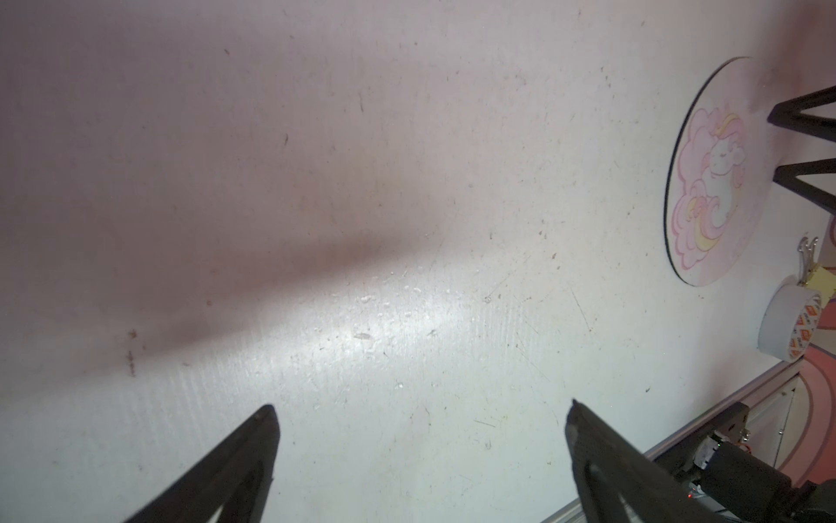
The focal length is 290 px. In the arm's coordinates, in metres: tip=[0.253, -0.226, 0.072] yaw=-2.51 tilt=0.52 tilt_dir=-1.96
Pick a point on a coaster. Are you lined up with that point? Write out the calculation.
Coaster: pixel (710, 181)
Going straight down, the gripper lands at: (367, 342)
Gap right in the image ≈ 0.300 m
Gap up in the image ≈ 0.075 m
Image right, in the arm's axes = (cos(yaw), sin(yaw)) = (cos(-2.51), sin(-2.51)) = (-0.807, -0.590)
Image up, in the arm's axes = (-sin(yaw), cos(yaw)) = (0.590, -0.807)
Move = gap right × image right + gap up × image up = 0.300 × (-0.807, -0.590) + 0.075 × (0.590, -0.807) = (-0.198, -0.238) m
New position = tip + move = (0.253, -0.226) + (-0.198, -0.238) = (0.055, -0.464) m
Length of the move = √((-0.198)² + (-0.238)²) = 0.310 m
Lined up (within 0.02 m)? 0.310 ≥ 0.02, so no
